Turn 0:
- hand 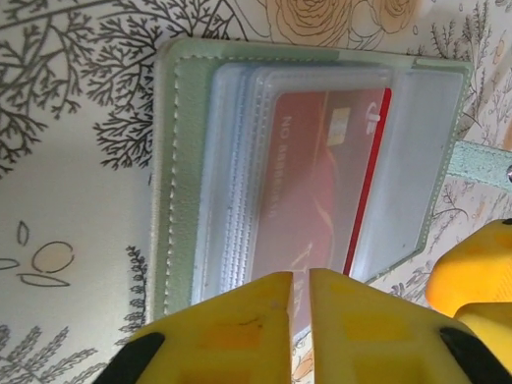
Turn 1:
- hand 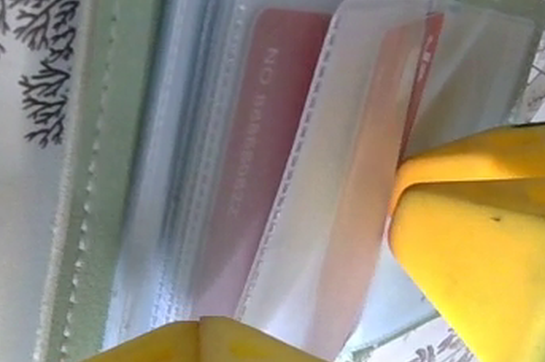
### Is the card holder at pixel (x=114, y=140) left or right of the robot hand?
That's left.

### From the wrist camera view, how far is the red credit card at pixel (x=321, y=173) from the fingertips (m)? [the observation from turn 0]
Roughly 0.033 m.

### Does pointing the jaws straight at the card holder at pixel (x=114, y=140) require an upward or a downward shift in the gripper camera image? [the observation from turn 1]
Go up.

